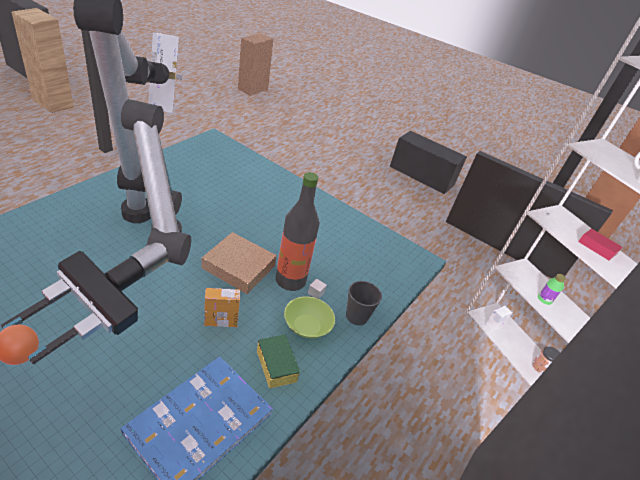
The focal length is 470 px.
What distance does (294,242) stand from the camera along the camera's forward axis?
40.08 inches

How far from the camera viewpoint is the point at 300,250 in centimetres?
103.1

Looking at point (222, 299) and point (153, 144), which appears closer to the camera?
point (153, 144)

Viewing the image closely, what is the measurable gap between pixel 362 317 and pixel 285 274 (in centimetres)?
19.9

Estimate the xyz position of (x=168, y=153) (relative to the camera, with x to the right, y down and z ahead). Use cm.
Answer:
(-48.0, -27.4, 146.0)

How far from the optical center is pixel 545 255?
2292 millimetres

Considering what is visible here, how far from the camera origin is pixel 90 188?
4.152 feet

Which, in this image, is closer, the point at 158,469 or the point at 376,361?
the point at 158,469

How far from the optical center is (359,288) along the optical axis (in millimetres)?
1077

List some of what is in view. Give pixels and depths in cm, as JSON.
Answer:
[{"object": "book", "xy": [196, 423], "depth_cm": 81.1}, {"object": "sponge", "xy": [277, 361], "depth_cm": 91.6}, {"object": "bowl", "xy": [309, 317], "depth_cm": 106.0}, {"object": "ball", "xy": [16, 344], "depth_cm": 62.1}]

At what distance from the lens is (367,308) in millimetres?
1022

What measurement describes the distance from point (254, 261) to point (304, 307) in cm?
16.5

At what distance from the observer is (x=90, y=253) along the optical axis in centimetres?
108.7

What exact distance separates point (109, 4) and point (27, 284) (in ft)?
2.008

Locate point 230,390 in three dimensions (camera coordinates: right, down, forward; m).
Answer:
(-0.168, 0.282, 0.871)

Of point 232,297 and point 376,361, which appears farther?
point 376,361

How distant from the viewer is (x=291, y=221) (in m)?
0.998

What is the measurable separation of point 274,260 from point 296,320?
0.173m
